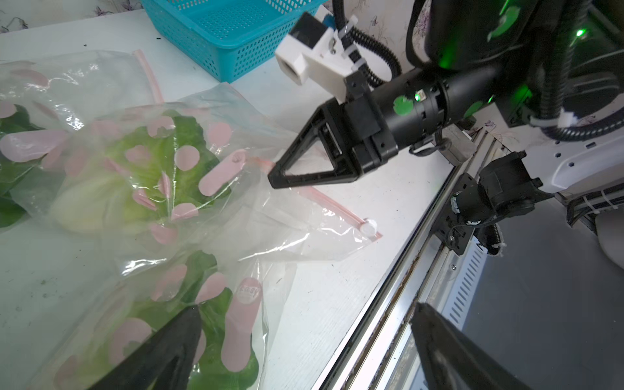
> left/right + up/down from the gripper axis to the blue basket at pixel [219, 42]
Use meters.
left 0.136 meters, up 0.128 meters
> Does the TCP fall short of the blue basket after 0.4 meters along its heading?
no
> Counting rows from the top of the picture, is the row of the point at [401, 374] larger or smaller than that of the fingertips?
larger
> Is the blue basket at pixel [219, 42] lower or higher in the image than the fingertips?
higher
